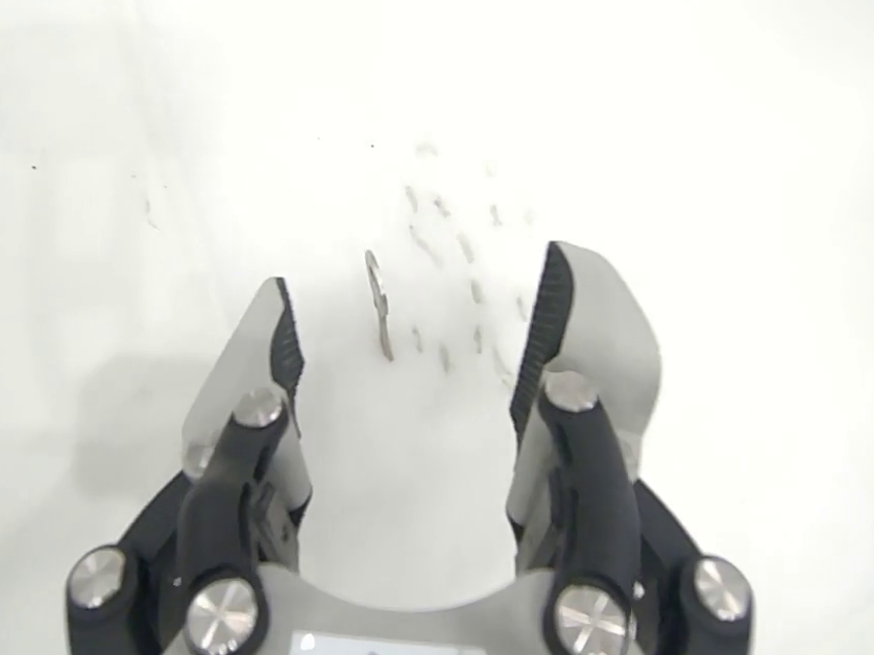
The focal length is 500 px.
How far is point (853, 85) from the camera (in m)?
0.200
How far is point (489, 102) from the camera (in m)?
0.166
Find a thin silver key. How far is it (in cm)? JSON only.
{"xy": [379, 305], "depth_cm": 14.8}
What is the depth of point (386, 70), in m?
0.162
